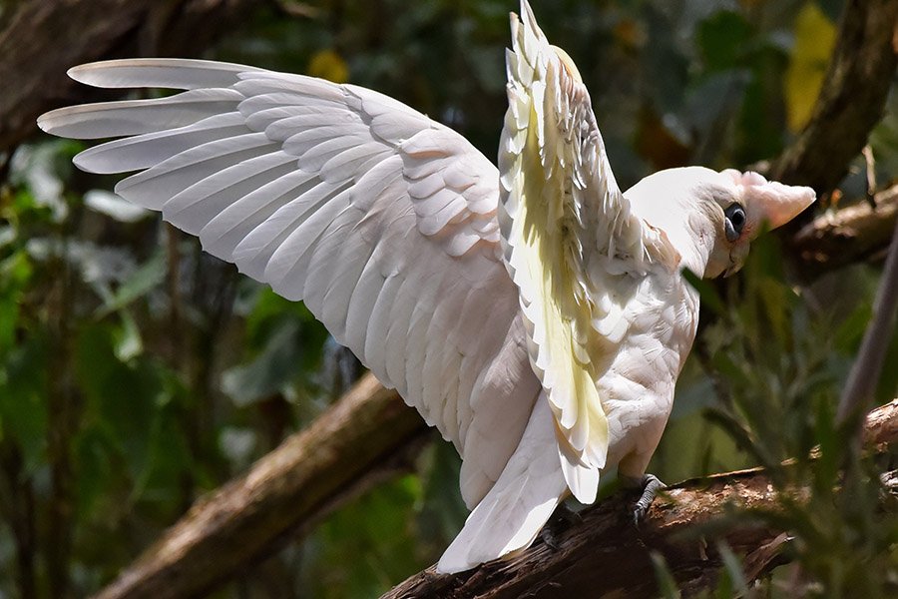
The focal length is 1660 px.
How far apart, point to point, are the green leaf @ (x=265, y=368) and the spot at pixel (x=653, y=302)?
about 0.477 m
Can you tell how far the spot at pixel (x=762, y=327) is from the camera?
about 0.621 m
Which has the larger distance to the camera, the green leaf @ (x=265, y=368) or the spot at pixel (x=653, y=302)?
the green leaf @ (x=265, y=368)
